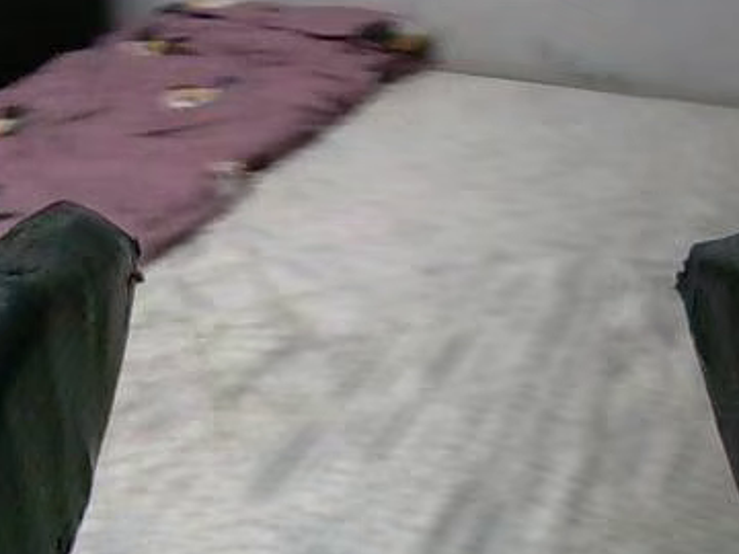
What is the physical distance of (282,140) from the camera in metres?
1.197

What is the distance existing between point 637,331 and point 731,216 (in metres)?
0.284

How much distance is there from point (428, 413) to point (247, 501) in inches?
6.76

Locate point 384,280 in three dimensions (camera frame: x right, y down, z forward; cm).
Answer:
(1.5, 0.3, 90.3)

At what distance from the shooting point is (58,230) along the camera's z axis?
85 millimetres

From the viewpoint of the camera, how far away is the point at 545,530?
61.3 cm

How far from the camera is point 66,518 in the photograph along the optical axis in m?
0.083

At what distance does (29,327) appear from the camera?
71mm

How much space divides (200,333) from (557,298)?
0.363 meters

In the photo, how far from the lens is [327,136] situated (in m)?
1.260

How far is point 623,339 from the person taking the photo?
2.639 ft

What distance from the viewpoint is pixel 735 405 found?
96mm

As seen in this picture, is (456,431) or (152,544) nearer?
(152,544)

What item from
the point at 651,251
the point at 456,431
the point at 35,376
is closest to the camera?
the point at 35,376

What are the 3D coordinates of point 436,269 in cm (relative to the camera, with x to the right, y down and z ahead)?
(7.1, -0.8, 91.6)

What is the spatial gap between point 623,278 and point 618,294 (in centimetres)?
3.3

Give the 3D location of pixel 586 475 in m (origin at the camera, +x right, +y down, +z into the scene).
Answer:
(0.165, 0.151, 0.657)

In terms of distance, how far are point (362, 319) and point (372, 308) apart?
0.065 ft

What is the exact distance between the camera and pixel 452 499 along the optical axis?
638 mm

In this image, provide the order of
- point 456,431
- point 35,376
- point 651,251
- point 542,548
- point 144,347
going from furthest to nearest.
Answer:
point 651,251 > point 144,347 > point 456,431 > point 542,548 > point 35,376

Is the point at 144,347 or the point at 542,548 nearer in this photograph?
the point at 542,548

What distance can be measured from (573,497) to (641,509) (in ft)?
0.158

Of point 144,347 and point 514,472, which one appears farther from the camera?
point 144,347
